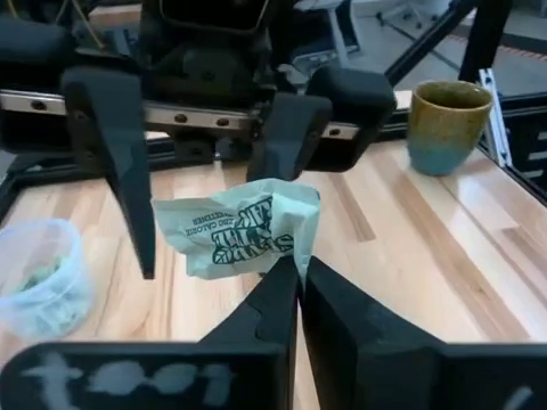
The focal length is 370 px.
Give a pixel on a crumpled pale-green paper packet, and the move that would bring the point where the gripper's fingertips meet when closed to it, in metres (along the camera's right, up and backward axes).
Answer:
[237,228], offset (-0.020, 0.013, -0.008)

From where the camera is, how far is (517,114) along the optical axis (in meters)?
0.633

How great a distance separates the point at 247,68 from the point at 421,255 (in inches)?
13.08

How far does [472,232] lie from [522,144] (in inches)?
12.91

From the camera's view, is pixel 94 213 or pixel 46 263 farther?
pixel 94 213

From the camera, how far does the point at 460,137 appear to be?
477 mm

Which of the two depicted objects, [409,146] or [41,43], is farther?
[409,146]

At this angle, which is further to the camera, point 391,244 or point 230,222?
point 391,244

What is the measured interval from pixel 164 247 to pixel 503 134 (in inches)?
20.39

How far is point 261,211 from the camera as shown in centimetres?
11.3

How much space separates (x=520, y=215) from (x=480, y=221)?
0.177 feet

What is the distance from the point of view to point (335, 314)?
0.232 feet

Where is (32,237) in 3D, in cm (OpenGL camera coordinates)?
(-24.6, -3.3, -37.0)

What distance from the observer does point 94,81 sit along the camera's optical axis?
0.454 ft

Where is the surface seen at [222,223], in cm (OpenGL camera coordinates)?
(-1.6, -0.6, -11.8)

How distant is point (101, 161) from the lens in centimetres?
17.0

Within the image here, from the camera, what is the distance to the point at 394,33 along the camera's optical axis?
3842 millimetres

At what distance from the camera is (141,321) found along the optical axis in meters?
0.371
